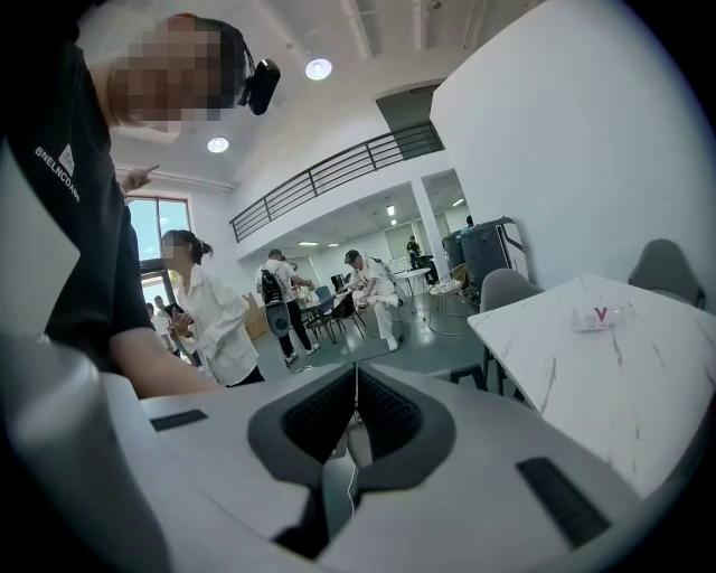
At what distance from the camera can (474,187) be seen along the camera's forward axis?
2282 millimetres

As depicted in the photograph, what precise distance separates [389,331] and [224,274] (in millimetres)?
4771

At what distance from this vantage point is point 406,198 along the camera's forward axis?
14.643 ft

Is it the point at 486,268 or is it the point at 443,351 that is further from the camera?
the point at 486,268

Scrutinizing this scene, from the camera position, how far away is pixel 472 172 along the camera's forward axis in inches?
84.57

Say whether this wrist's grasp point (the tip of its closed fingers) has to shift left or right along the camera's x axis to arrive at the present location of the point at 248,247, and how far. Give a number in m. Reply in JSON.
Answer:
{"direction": "left", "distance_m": 3.201}

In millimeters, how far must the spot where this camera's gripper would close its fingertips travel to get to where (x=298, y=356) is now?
2705

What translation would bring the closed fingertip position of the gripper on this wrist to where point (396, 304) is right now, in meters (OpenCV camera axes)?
(0.408, 0.178, 1.628)

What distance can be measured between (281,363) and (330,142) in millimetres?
4707

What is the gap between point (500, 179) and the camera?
1.56m

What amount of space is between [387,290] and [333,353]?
111.9 centimetres

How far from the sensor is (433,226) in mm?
3115

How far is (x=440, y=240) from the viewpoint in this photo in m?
3.13

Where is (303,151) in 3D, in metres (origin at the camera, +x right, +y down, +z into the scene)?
(-1.368, -3.288, 3.467)

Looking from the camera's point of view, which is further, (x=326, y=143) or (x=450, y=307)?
(x=326, y=143)

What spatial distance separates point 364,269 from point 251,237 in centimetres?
395.3

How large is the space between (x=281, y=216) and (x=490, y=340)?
15.092 feet

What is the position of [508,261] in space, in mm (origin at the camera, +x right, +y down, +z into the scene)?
(1698, -246, 1524)

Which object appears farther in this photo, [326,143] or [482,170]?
[326,143]

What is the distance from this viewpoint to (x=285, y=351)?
2330 millimetres

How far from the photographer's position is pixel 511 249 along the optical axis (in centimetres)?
149.4

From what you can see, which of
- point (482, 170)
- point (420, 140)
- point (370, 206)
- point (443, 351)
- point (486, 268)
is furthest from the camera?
point (370, 206)

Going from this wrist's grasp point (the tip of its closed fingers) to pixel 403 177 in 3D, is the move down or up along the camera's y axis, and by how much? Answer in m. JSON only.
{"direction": "up", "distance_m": 2.216}

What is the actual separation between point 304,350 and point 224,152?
5.63 m

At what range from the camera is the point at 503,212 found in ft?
5.81

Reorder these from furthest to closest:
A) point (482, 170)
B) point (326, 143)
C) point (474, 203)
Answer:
1. point (326, 143)
2. point (474, 203)
3. point (482, 170)

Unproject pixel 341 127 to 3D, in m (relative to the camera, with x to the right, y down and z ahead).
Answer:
(-0.397, -3.716, 3.138)
